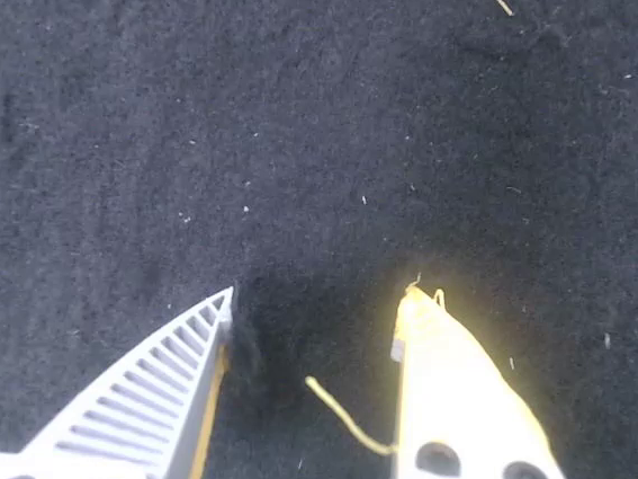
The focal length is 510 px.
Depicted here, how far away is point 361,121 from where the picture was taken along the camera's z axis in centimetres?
14.2

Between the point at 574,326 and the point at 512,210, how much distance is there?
36mm

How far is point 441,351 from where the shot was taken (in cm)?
10.3

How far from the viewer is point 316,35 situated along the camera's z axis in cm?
14.2

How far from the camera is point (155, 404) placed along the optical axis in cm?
8.5

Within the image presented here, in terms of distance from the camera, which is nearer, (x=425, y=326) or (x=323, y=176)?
(x=425, y=326)

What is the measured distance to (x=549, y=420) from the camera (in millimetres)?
145

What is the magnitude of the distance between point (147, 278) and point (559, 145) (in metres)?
0.120

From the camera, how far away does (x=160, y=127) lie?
0.445 ft

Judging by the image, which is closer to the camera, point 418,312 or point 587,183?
point 418,312

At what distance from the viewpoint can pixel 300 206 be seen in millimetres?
139

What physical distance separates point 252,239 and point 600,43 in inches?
4.57

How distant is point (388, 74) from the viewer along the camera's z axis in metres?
0.144

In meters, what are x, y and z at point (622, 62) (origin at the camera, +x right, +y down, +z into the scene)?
(0.089, -0.052, 0.153)

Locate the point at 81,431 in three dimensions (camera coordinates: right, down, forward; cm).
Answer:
(-3.7, 3.0, 8.0)

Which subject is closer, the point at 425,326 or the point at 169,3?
the point at 425,326

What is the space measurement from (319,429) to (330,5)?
116 mm

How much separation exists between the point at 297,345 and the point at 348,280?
22 millimetres

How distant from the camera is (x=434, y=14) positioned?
146 millimetres

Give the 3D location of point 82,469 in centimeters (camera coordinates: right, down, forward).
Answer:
(-3.2, 3.1, 6.9)

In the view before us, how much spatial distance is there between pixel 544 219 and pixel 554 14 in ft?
0.196
